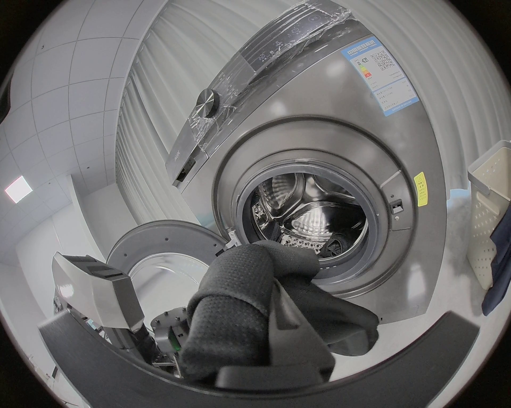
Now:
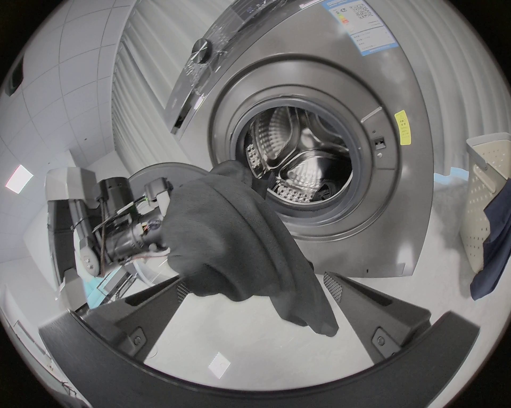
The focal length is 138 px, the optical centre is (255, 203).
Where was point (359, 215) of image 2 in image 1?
[374, 273]
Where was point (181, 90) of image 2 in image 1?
[185, 142]
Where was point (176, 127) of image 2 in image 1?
[178, 180]
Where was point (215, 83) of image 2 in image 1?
[221, 141]
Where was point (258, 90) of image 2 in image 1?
[268, 153]
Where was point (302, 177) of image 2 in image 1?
[307, 225]
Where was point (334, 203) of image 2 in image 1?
[347, 261]
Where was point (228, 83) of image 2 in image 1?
[235, 144]
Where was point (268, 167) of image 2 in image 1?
[272, 217]
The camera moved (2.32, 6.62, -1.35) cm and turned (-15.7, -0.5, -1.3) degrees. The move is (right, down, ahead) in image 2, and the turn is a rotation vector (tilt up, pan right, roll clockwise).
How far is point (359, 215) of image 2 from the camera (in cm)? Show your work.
Same point in image 1: (374, 273)
Lens distortion: too large to triangulate
Depth by eye ≈ 26.9 cm
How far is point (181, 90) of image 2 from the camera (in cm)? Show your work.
Same point in image 1: (185, 142)
Lens distortion: too large to triangulate
Depth by eye ≈ 27.2 cm
